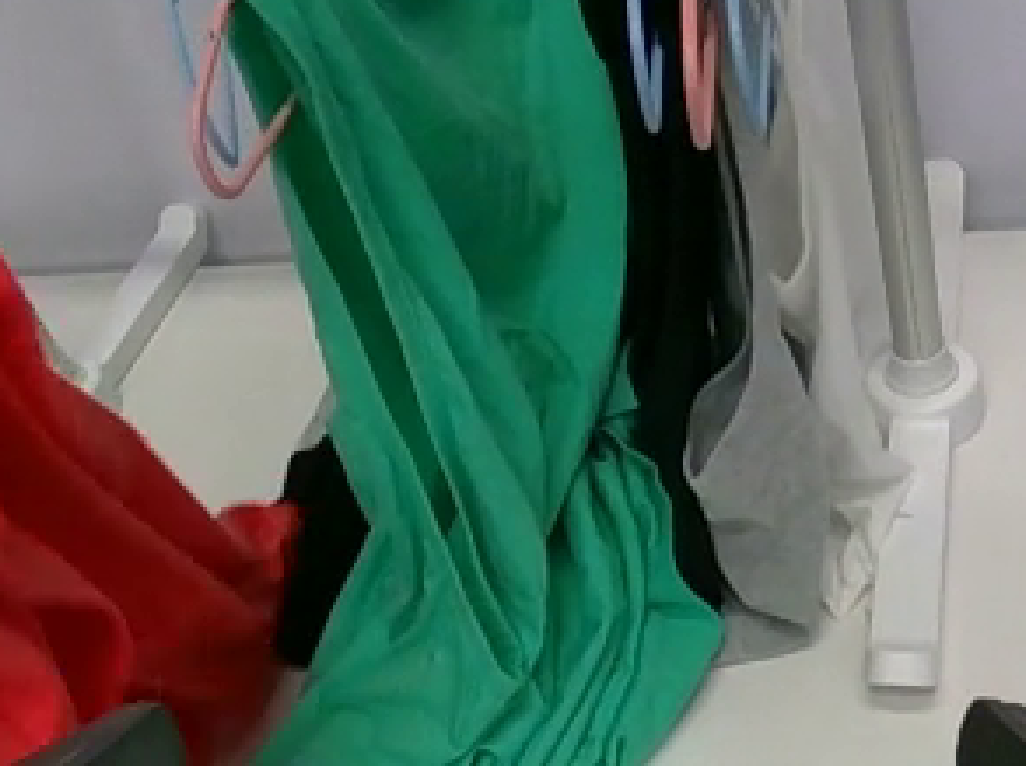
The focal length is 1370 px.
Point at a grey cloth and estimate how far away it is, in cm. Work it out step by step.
Location: (754, 421)
Endpoints: (698, 395), (810, 395)
Apparent span = 810 − 698 = 112 px
Actual span ≈ 4.5 cm
Depth = focal length × actual span / apparent span = 1370 × 4.5 / 112 = 55.0 cm
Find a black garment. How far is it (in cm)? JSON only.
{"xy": [677, 197], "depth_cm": 46.0}
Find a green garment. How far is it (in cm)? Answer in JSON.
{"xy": [520, 641], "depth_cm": 56.4}
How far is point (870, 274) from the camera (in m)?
0.67
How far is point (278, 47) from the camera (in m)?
0.43
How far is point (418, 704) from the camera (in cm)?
57.6
